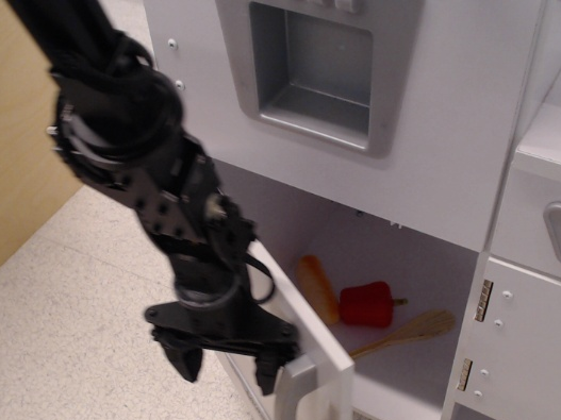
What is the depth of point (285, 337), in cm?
41.3
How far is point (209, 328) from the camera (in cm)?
41.0
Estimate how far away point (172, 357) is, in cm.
44.4
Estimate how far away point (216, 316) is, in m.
0.397
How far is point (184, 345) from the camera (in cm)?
44.4
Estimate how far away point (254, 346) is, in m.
0.432
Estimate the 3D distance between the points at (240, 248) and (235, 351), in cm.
9.6
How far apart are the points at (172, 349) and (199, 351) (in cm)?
4.4
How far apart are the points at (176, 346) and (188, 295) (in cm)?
6.7
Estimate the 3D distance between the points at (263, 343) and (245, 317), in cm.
2.1
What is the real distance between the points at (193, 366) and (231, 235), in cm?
13.4
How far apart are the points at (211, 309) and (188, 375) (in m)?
0.103
